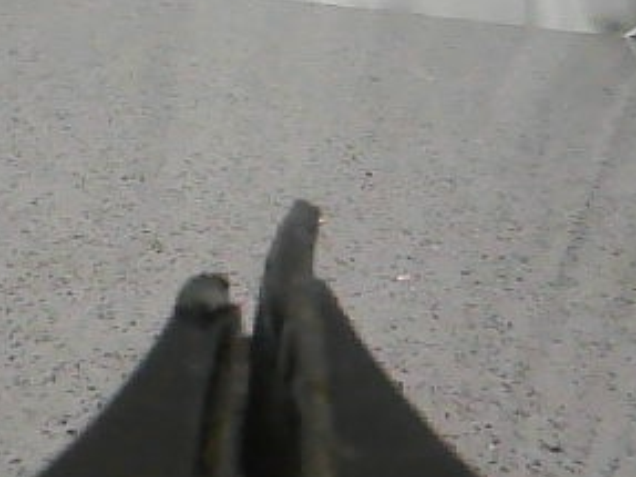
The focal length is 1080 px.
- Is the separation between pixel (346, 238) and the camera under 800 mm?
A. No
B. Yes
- B
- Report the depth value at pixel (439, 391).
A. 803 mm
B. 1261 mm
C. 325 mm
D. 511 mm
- C
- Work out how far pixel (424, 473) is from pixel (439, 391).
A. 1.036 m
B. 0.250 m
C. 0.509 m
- B
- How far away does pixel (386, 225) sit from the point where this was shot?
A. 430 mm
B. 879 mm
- A
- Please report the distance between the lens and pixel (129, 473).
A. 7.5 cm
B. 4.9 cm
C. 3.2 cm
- A
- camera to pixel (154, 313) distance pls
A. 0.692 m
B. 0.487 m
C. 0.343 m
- C
